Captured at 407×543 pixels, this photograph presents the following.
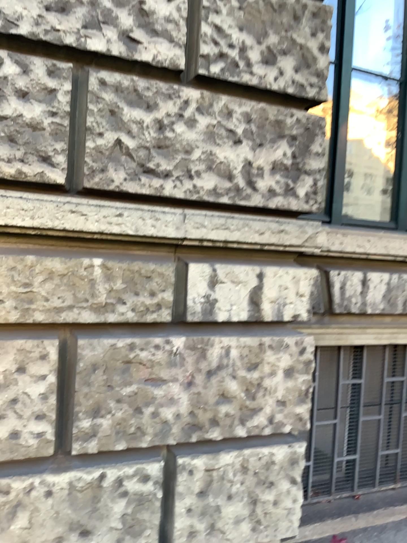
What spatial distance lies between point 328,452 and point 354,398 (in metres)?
0.37

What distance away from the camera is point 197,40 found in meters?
1.85

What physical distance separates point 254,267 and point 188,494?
3.32 ft

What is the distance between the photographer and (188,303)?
6.23 ft

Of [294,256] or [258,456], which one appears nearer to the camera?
[258,456]

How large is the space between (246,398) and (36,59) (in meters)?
1.59

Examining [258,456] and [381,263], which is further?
[381,263]

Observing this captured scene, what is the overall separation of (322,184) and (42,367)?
1.45m

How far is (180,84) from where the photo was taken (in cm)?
186

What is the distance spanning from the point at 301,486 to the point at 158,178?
1904 millimetres

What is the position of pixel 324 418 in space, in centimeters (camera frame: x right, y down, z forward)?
(76, 95, 282)

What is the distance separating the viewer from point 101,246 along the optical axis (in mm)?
1789

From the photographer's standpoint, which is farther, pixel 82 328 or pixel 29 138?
pixel 82 328

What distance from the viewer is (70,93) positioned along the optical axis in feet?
5.60

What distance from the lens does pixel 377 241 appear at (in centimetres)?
256

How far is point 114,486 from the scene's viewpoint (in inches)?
70.9

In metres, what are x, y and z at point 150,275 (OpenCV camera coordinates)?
(-0.21, 0.04, 1.82)

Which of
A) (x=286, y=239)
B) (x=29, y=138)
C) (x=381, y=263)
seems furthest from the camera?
(x=381, y=263)

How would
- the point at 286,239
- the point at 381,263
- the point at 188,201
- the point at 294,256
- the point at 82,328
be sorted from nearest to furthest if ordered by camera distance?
the point at 82,328
the point at 188,201
the point at 286,239
the point at 294,256
the point at 381,263

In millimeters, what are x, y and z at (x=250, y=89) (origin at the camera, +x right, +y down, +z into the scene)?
(207, -769, 1976)

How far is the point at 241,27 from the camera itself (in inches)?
76.1

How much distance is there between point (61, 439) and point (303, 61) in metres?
1.89

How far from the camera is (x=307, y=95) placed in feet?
6.76
